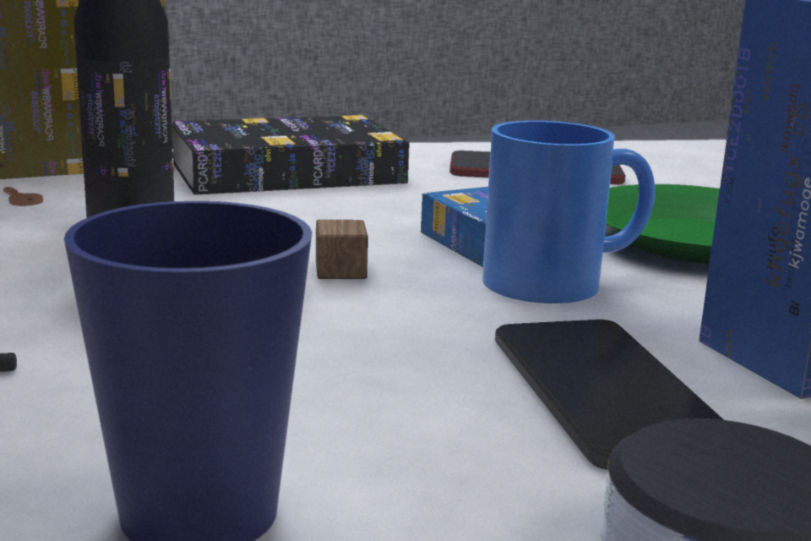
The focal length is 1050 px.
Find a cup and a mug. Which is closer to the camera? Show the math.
Cup: at (192, 359), depth ≈ 32.5 cm
Mug: at (555, 210), depth ≈ 59.0 cm
Compare the depths: 32.5 < 59.0
Closer: cup
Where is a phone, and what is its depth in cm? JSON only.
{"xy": [597, 381], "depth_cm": 48.7}
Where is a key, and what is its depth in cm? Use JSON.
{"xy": [23, 198], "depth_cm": 76.7}
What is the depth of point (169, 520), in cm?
35.2
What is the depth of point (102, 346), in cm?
33.2
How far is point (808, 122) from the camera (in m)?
0.474
